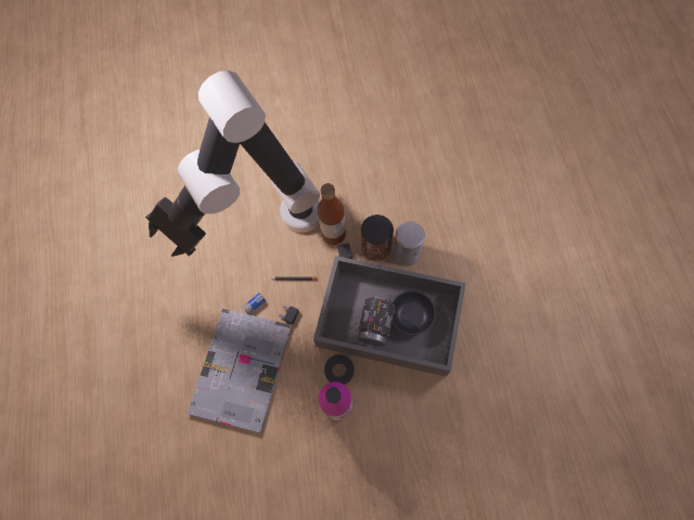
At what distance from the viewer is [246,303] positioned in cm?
130.6

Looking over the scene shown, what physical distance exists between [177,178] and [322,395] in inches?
27.99

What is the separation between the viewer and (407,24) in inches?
63.38

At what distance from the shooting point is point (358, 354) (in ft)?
4.12

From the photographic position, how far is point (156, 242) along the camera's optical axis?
139.5 centimetres

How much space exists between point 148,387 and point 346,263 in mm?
527

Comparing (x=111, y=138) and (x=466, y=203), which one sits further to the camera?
(x=111, y=138)

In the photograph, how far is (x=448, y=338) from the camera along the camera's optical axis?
1.28 metres

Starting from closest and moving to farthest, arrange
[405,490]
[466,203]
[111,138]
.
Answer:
[405,490] → [466,203] → [111,138]

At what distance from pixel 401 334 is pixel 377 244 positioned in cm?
21.5

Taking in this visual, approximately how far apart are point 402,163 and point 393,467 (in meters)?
0.74

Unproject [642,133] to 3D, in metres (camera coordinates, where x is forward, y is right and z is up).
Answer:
(1.457, 0.765, 0.327)

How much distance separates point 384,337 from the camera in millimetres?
1210

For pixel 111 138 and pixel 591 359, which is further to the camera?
pixel 111 138

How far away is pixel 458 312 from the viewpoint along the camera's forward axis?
48.36 inches

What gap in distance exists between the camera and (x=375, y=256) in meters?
1.33

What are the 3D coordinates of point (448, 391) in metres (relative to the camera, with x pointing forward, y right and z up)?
(1.243, 0.224, -0.291)
